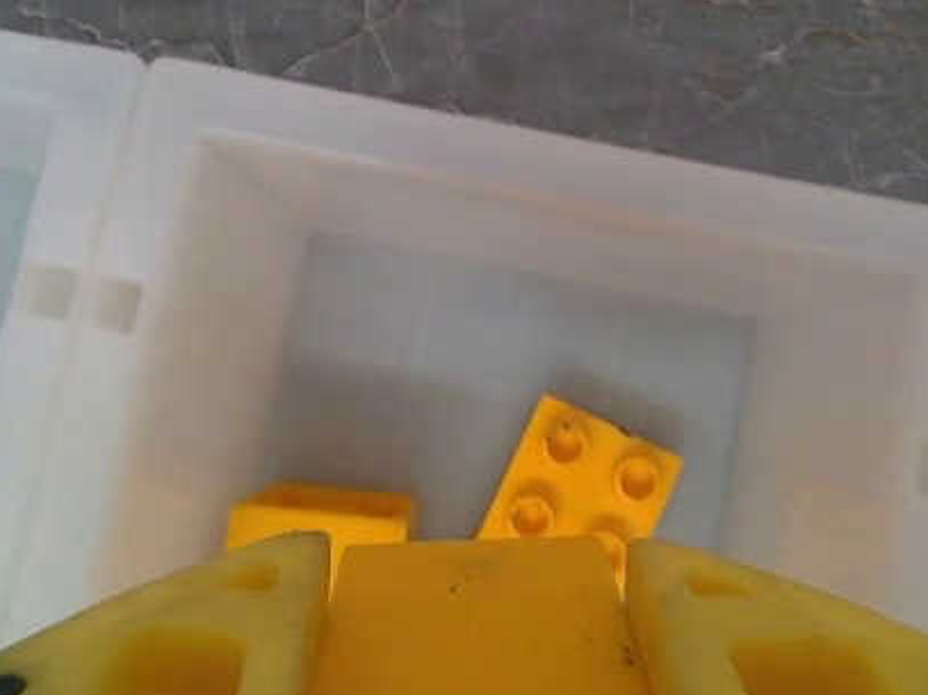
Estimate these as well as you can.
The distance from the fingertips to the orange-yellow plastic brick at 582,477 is 8.8 centimeters.
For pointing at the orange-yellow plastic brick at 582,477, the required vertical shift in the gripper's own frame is down.
